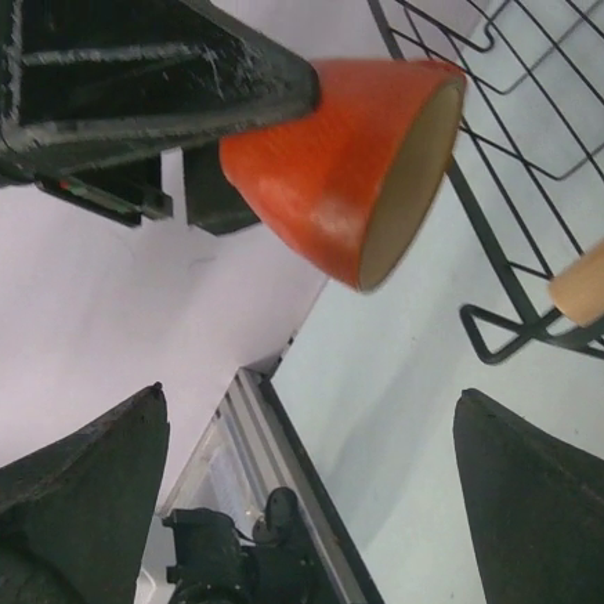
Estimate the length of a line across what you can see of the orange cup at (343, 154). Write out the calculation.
Physical span ~ 5.7 cm
Edges: (282, 238), (413, 61)
Span in the image = sqrt((413 - 282)**2 + (238 - 61)**2) = 220 px
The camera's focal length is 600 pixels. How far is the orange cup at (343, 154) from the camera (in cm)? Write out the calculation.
Distance from the camera = focal length * physical span / span in the image = 600 * 5.7 / 220 = 15.5 cm
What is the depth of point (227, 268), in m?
0.718
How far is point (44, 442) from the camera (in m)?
0.749
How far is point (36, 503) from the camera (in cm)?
7.9
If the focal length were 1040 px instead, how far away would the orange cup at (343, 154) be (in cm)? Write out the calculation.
Distance from the camera = focal length * physical span / span in the image = 1040 * 5.7 / 220 = 26.9 cm
